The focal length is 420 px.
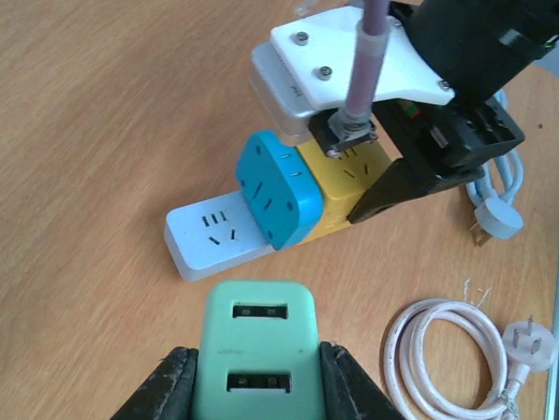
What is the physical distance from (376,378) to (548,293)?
0.200 meters

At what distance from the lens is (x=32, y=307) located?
0.801 ft

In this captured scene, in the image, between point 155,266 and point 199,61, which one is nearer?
point 155,266

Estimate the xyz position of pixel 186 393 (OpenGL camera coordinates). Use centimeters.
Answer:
(-1.7, -3.3, -7.4)

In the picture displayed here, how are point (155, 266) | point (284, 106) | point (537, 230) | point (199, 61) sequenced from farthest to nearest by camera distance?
point (537, 230) > point (199, 61) > point (155, 266) > point (284, 106)

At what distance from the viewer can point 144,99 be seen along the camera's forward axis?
0.337 metres

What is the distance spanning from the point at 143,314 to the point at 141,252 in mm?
42

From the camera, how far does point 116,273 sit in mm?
270

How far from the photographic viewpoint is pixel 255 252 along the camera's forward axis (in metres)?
0.280

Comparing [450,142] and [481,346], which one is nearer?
[450,142]

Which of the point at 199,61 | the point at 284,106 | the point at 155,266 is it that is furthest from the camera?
the point at 199,61

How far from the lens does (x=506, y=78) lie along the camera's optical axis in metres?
0.194

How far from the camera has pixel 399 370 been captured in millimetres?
305

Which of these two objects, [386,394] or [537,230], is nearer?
[386,394]

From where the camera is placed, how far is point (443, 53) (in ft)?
0.625

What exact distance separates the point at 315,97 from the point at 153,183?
177 mm

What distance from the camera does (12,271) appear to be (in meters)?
0.249

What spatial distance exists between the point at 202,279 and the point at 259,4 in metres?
0.299

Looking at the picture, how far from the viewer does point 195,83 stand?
36.1cm

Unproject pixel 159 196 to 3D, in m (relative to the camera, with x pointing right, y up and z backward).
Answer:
(-0.088, 0.010, -0.304)

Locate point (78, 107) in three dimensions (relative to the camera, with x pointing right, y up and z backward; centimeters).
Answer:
(-15.4, 7.8, -31.5)

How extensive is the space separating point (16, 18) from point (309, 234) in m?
0.296

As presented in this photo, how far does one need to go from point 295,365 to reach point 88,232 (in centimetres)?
23.3
